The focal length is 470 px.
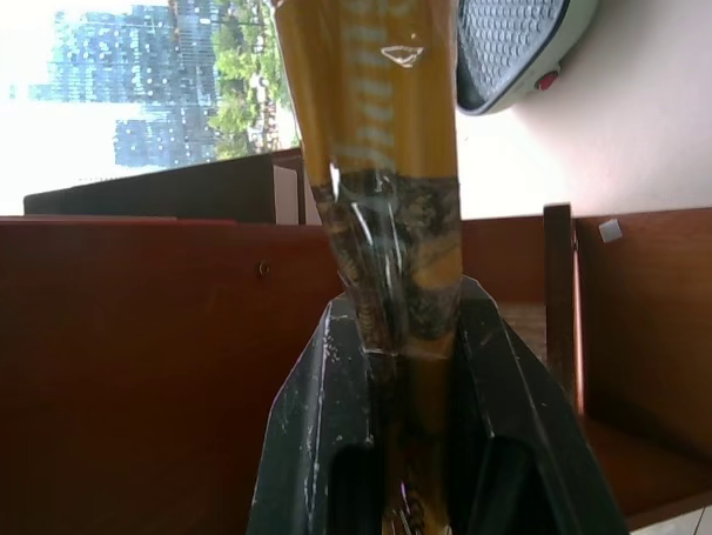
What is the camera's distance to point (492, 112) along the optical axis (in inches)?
21.51

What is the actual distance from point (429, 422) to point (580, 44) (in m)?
0.473

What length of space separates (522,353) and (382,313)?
21mm

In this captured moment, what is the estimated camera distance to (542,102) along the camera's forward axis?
0.487m

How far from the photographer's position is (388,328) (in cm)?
6.4

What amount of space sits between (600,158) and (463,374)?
1.422 ft

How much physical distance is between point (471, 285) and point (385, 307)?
22 mm

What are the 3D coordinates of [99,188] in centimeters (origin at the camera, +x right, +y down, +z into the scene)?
(-18.5, -5.7, 33.1)

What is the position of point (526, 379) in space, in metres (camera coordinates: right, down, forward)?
(0.023, 0.015, 0.061)

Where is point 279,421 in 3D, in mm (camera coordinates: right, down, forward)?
(-10, 20, 60)

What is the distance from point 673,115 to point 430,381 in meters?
0.395

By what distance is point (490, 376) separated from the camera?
0.061 m

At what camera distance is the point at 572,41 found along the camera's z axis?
0.428 metres

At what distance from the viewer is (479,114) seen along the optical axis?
1.858 ft

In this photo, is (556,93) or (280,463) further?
(556,93)

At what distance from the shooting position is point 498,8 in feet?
1.614

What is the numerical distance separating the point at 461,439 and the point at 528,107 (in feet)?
1.704

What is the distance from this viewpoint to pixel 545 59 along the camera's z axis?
0.444 meters

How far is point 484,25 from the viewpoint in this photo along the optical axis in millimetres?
525
